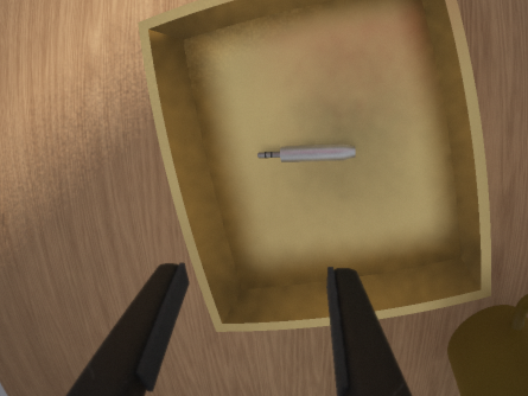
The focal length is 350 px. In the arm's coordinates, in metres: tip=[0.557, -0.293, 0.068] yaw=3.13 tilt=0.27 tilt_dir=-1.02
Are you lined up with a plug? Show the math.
Plug: at (312, 153)
Spot straight below the gripper: (312, 169)
Error right in the image: about 0.001 m
Error up in the image: about 0.011 m
Image right, in the arm's axes = (cos(yaw), sin(yaw)) = (cos(3.13), sin(3.13)) = (-1.000, 0.012)
Image up, in the arm's axes = (-sin(yaw), cos(yaw)) = (-0.012, -1.000)
Move = error right * image right + error up * image up = 0.001 * (-1.000, 0.012) + 0.011 * (-0.012, -1.000) = (-0.001, -0.011) m
New position = tip + move = (0.557, -0.293) + (-0.001, -0.011) = (0.556, -0.304) m
Length of the move = sqrt((-0.001)^2 + (-0.011)^2) = 0.011 m
Lined up (within 0.02 m)? 0.011 < 0.02, so yes
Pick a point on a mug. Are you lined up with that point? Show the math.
Mug: at (519, 371)
Spot straight below the gripper: (312, 169)
Error right in the image: about 0.123 m
Error up in the image: about -0.098 m
Image right, in the arm's axes = (cos(yaw), sin(yaw)) = (cos(3.13), sin(3.13)) = (-1.000, 0.012)
Image up, in the arm's axes = (-sin(yaw), cos(yaw)) = (-0.012, -1.000)
Move = error right * image right + error up * image up = 0.123 * (-1.000, 0.012) + (-0.098) * (-0.012, -1.000) = (-0.122, 0.099) m
New position = tip + move = (0.557, -0.293) + (-0.122, 0.099) = (0.435, -0.194) m
Length of the move = sqrt((-0.122)^2 + 0.099^2) = 0.157 m
Lined up (within 0.02 m)? 0.157 >= 0.02, so no
